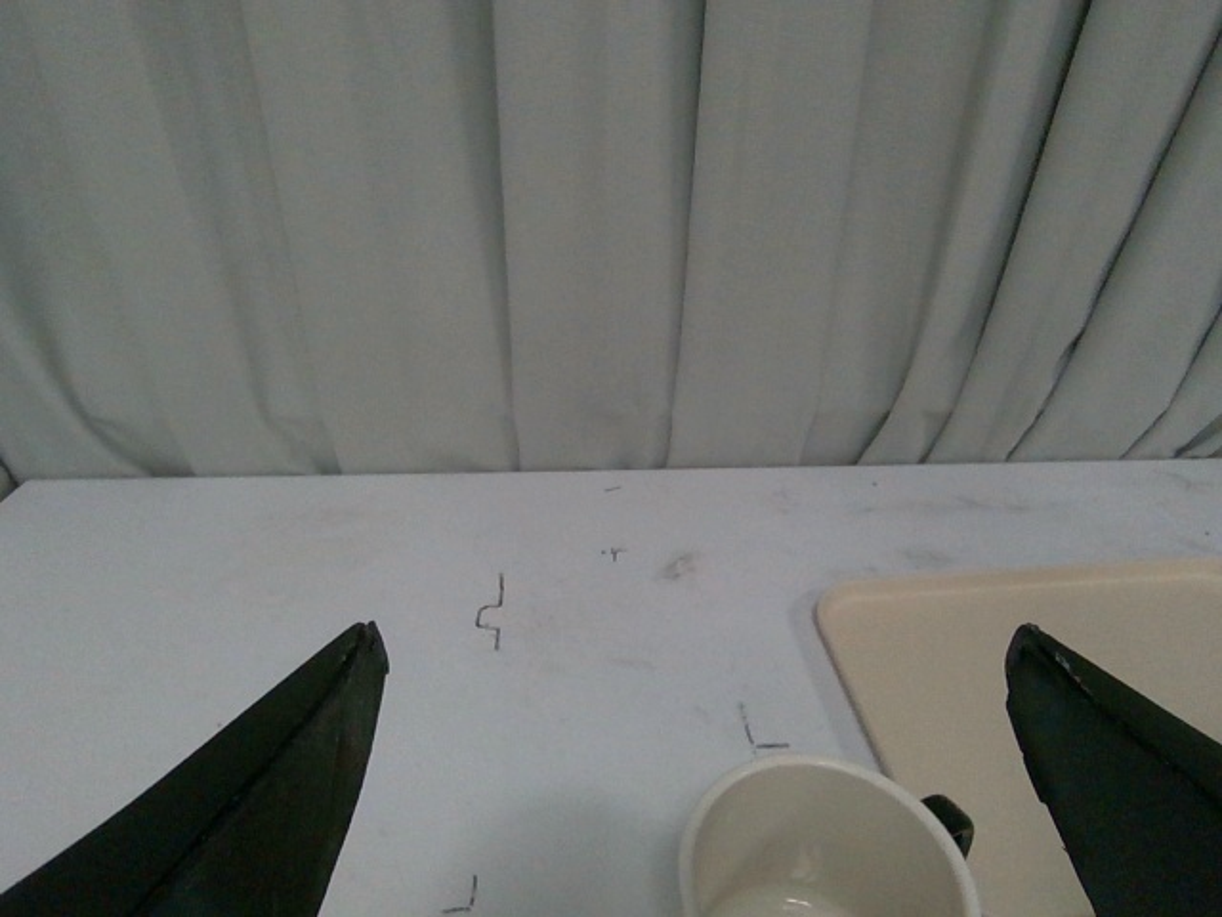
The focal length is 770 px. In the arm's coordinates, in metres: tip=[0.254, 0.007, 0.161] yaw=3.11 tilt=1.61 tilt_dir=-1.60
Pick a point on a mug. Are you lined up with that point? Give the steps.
Mug: at (823, 839)
Spot straight below the gripper: below the picture
Error right in the picture ≈ 0.080 m
Error up in the picture ≈ 0.118 m
Picture right, in the arm's axes = (cos(yaw), sin(yaw)) = (cos(3.11), sin(3.11)) = (-1.000, 0.032)
Picture up, in the arm's axes = (-sin(yaw), cos(yaw)) = (-0.032, -1.000)
Move = error right · picture right + error up · picture up = 0.080 · (-1.000, 0.032) + 0.118 · (-0.032, -1.000) = (-0.084, -0.115) m
Goal = tip + move = (0.254, 0.007) + (-0.084, -0.115) = (0.170, -0.108) m
Length of the move = √((-0.084)² + (-0.115)²) = 0.142 m
Lined up (within 0.02 m)? 0.142 ≥ 0.02, so no
